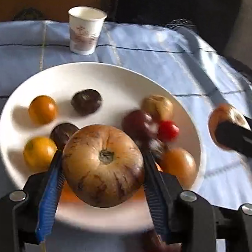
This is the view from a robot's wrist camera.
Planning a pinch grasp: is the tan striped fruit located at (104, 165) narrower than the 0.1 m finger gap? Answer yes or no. Yes.
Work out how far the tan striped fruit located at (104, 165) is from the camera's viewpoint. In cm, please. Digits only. 10.0
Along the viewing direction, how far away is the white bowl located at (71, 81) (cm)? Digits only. 32.2
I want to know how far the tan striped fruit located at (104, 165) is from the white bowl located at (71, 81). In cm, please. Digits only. 23.6
